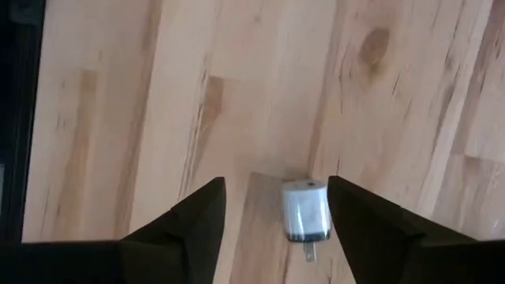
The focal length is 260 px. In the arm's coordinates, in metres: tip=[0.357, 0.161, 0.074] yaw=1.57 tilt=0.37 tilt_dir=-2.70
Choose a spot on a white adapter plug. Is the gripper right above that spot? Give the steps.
White adapter plug: at (306, 213)
Where the gripper would land: (291, 165)
Offset right in the image ≈ 0.011 m
Offset up in the image ≈ -0.027 m
Image right, in the arm's axes = (cos(yaw), sin(yaw)) = (cos(1.57), sin(1.57)) = (0.001, 1.000)
Image up, in the arm's axes = (-sin(yaw), cos(yaw)) = (-1.000, 0.001)
Move = offset right · image right + offset up · image up = 0.011 · (0.001, 1.000) + (-0.027) · (-1.000, 0.001) = (0.027, 0.011) m
Goal = tip + move = (0.357, 0.161) + (0.027, 0.011) = (0.384, 0.172) m
Distance to move = √(0.027² + 0.011²) = 0.029 m
Lined up (within 0.02 m)? 0.029 ≥ 0.02, so no
